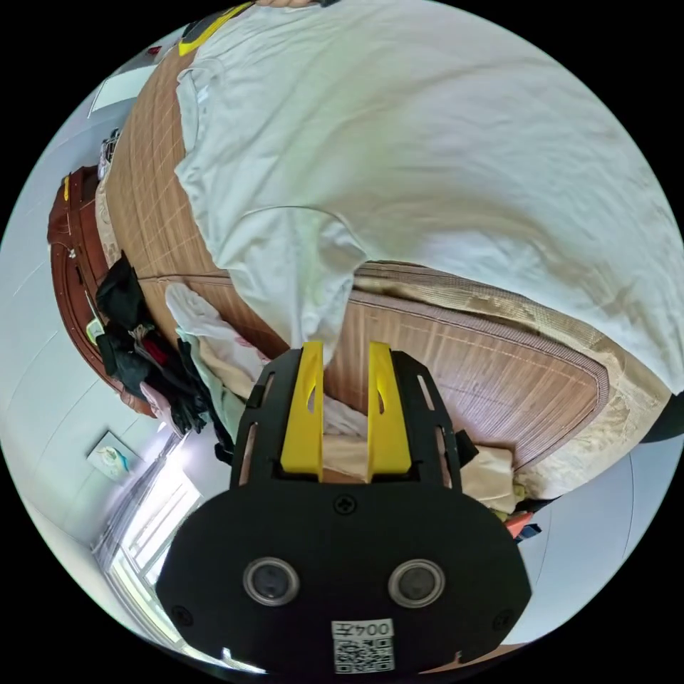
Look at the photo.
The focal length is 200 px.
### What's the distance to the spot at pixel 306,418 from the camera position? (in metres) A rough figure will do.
It's roughly 0.08 metres from the lens.

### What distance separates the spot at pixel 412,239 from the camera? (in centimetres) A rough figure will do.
Somewhere near 14 centimetres.

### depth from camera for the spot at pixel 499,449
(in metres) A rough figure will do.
Close to 0.25 metres.

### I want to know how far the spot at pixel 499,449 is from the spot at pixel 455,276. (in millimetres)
I get 293 millimetres.

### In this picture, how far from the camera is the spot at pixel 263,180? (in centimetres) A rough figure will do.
Its depth is about 17 centimetres.

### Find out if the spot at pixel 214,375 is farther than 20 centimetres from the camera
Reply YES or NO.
YES.

